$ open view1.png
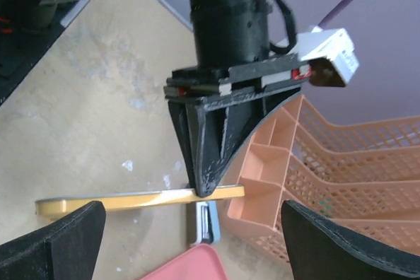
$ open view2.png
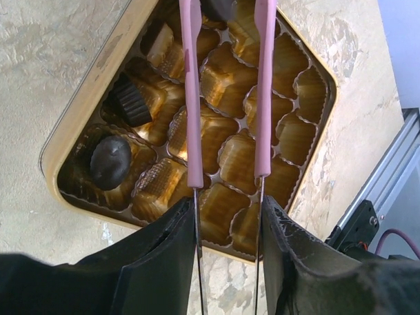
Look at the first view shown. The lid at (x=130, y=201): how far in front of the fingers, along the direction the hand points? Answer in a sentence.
The approach-axis offset between the TCP and the lid at (x=130, y=201) is 5.0 cm.

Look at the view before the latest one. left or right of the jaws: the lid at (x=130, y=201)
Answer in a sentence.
Compared with the jaws, the lid at (x=130, y=201) is off to the left.

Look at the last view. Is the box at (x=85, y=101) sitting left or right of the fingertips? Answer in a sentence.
Relative to the gripper, the box at (x=85, y=101) is on the left.

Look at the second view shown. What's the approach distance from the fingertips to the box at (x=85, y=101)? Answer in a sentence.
The gripper's remaining advance to be level with the box at (x=85, y=101) is 4.4 cm.

